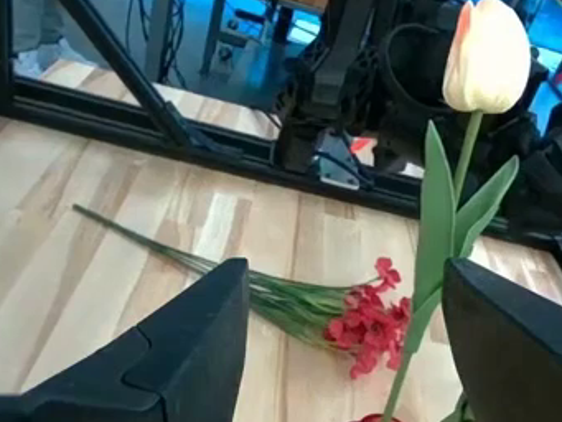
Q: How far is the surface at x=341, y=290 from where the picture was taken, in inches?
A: It's roughly 20.3 inches from the lens.
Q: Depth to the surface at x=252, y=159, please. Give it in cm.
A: I'd estimate 66.7 centimeters.
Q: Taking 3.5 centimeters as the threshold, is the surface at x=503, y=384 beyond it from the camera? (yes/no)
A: yes
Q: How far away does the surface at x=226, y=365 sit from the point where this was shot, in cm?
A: 8.4 centimeters.
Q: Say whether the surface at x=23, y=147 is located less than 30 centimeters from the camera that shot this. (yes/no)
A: no
